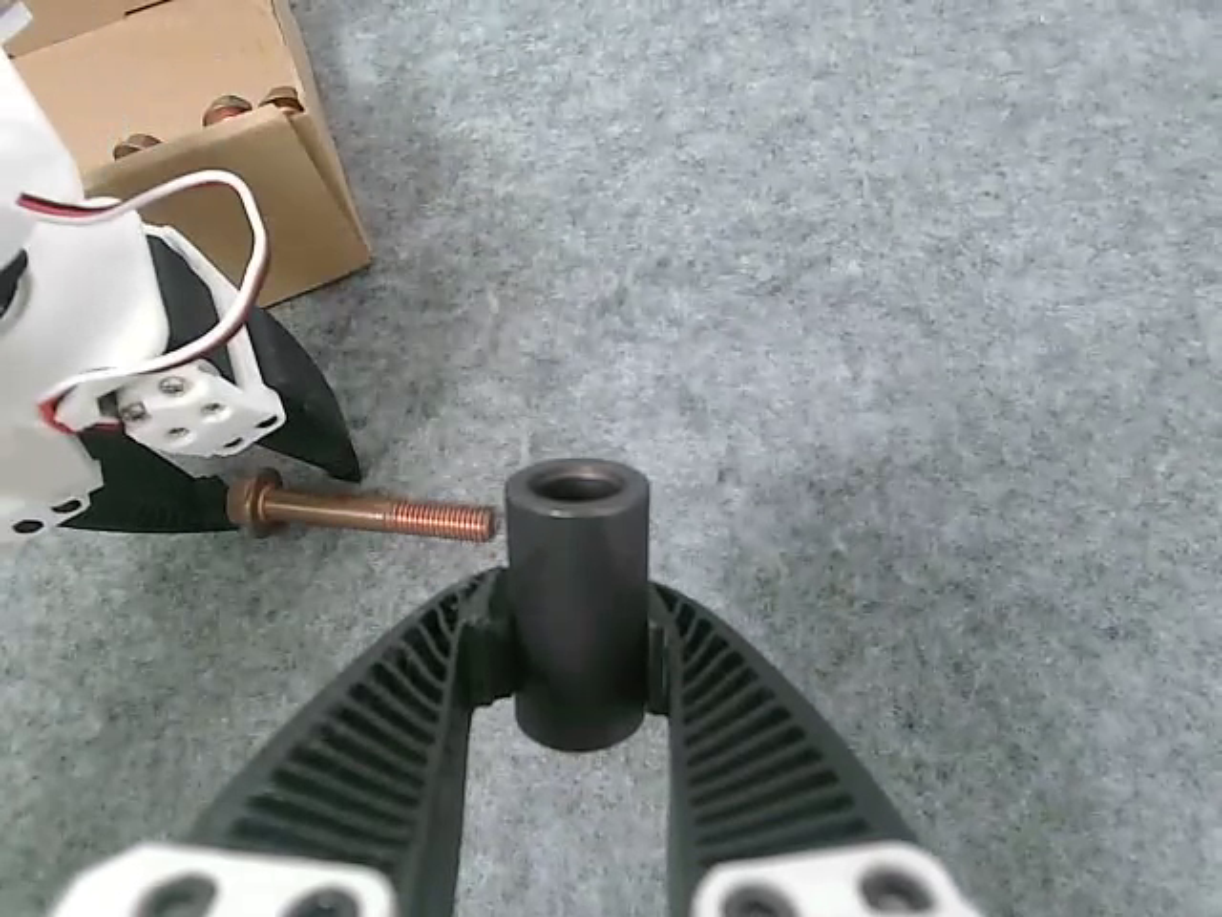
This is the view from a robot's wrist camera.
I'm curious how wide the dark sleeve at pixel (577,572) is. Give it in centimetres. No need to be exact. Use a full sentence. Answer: A gripper closing on the dark sleeve at pixel (577,572) needs an opening of about 2 cm.
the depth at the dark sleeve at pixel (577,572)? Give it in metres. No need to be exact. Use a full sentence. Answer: Seen from the camera, the dark sleeve at pixel (577,572) lies at a depth of 0.12 m.
